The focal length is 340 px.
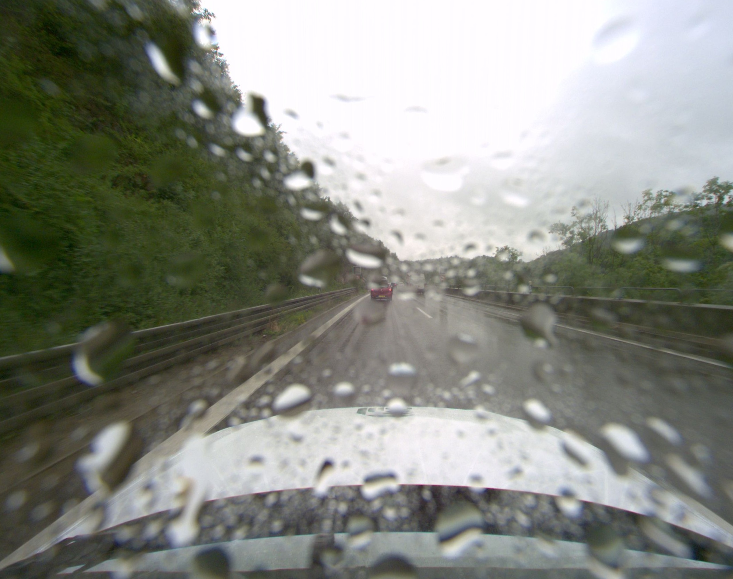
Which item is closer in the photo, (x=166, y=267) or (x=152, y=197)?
(x=166, y=267)

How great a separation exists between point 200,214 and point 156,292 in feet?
21.6

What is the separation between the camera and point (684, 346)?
24.4 feet

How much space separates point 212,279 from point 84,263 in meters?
3.72

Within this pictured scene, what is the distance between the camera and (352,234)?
46456 millimetres

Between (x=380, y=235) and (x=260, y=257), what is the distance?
109 ft

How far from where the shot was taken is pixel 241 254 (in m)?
11.6

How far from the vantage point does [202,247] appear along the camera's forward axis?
10513mm

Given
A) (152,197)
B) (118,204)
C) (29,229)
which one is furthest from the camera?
(152,197)

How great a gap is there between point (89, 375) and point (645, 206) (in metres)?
33.7

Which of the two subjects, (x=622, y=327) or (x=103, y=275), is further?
(x=622, y=327)

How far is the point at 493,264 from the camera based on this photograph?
43.2m

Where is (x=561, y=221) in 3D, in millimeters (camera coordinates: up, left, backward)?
(6805, -19535, -33062)

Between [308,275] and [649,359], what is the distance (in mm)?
23081

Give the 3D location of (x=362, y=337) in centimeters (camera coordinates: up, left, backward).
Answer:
(-640, 51, -4665)

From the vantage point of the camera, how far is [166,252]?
8.46m

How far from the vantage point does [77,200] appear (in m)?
6.61

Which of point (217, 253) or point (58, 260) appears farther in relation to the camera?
point (217, 253)

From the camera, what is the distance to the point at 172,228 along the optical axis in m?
10.2

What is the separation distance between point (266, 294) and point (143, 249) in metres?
8.00

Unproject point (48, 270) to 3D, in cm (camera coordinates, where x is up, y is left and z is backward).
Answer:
(34, 540, -597)

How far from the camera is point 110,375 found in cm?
427

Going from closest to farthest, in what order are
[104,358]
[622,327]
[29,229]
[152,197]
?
[104,358], [29,229], [622,327], [152,197]
